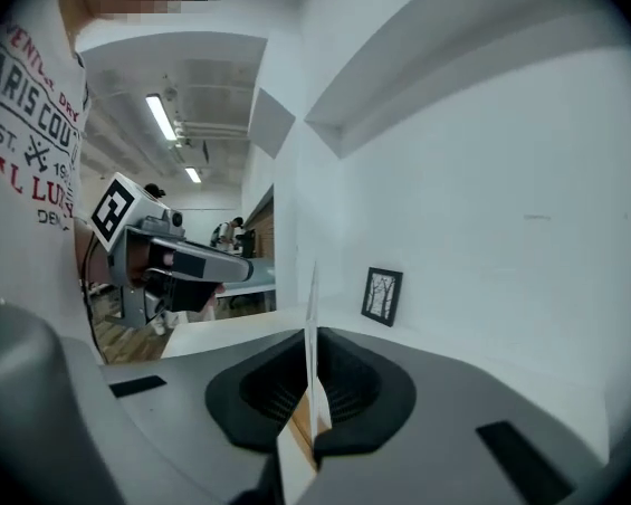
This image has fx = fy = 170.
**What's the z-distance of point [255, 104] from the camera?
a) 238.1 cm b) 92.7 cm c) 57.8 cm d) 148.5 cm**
c

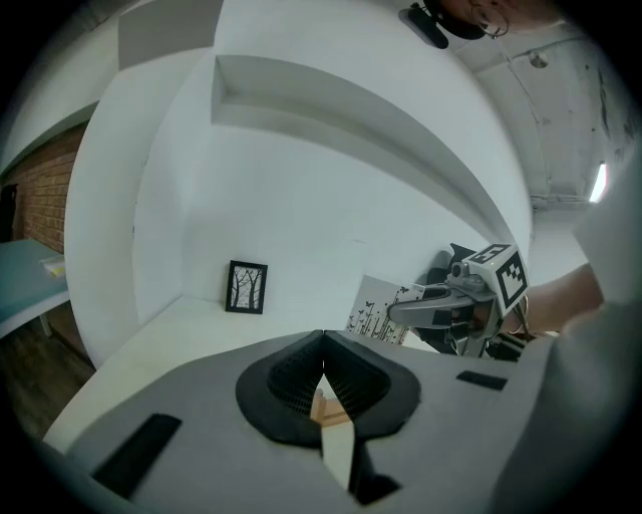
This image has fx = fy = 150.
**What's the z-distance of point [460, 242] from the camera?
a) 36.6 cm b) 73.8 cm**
b

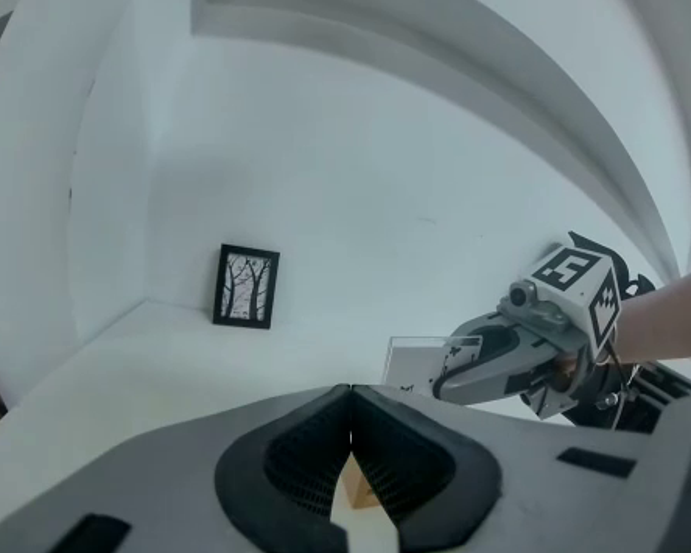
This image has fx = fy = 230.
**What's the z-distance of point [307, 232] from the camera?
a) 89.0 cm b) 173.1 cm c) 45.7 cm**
c

